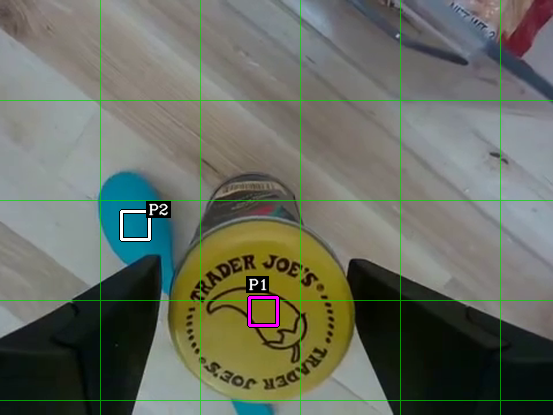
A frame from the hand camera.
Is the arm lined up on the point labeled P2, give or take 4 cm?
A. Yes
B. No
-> B.
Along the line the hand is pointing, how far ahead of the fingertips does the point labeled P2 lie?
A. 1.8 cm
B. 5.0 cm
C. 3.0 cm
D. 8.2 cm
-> D.
